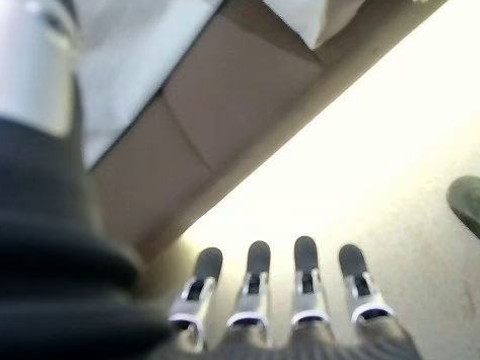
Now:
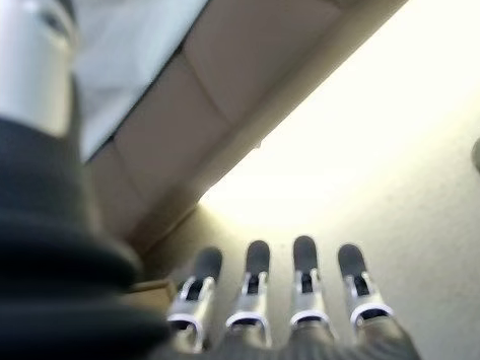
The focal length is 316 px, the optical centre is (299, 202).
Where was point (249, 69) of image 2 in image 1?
[231, 117]
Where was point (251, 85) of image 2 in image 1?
[233, 133]
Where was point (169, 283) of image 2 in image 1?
hidden
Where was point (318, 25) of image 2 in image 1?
[298, 80]
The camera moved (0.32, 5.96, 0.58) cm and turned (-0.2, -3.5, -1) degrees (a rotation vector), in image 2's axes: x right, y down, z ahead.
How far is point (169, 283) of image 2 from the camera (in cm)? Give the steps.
Same point in image 1: hidden, so can't triangulate
Depth by eye ≈ 70.4 cm
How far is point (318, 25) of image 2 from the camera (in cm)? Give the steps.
Same point in image 1: (298, 80)
Lens distortion: too large to triangulate
Depth by eye ≈ 38.9 cm
